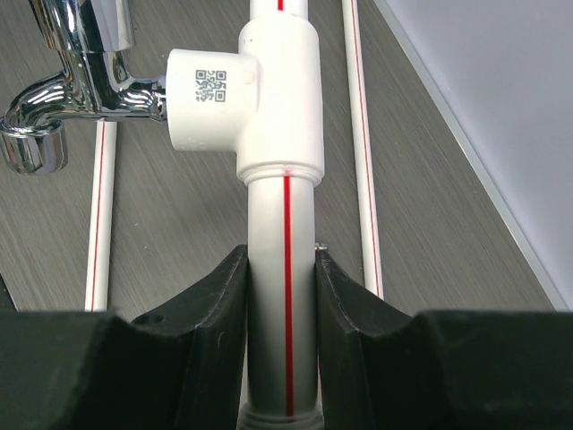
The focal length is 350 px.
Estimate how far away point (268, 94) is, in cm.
12.5
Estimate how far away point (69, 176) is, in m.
0.483
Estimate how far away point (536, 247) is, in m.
0.587
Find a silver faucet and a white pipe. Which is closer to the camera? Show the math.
Silver faucet: at (90, 33), depth ~ 10.9 cm
White pipe: at (364, 176), depth ~ 53.2 cm
Compare the depths: 10.9 < 53.2
Closer to the camera: silver faucet
